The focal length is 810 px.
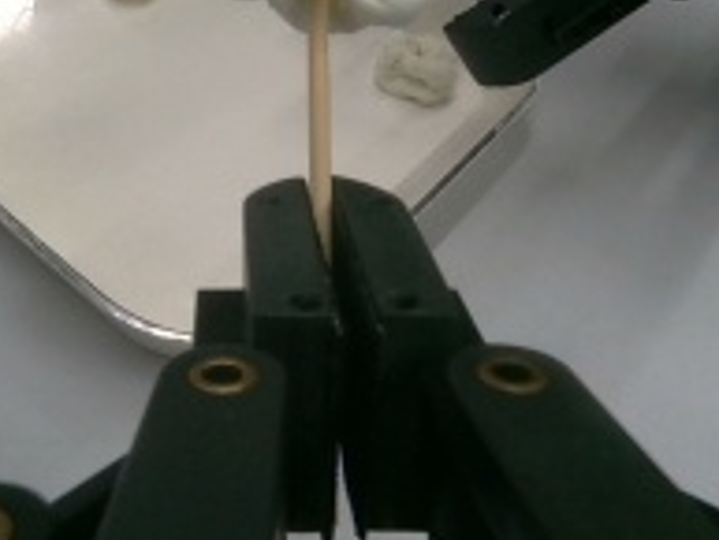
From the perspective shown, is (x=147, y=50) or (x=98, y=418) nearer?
(x=98, y=418)

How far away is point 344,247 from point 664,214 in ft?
0.536

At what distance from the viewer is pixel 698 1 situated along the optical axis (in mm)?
312

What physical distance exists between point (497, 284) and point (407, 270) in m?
0.119

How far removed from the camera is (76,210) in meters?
0.173

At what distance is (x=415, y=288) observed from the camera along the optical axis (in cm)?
7.8

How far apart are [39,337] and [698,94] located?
0.711 ft

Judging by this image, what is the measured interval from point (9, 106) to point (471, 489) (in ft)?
0.532

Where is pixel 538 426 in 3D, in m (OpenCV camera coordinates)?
(0.013, 0.011, 0.063)

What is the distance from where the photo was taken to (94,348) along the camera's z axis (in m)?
0.156

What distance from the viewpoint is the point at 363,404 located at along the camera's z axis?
0.078 m

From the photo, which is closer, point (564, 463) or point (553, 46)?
point (564, 463)

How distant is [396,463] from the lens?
75 millimetres

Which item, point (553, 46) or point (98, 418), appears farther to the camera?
point (553, 46)

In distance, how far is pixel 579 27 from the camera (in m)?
0.180

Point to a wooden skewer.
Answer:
(318, 35)

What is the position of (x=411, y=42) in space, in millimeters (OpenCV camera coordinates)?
(14, -64, 228)

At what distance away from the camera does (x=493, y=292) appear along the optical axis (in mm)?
196
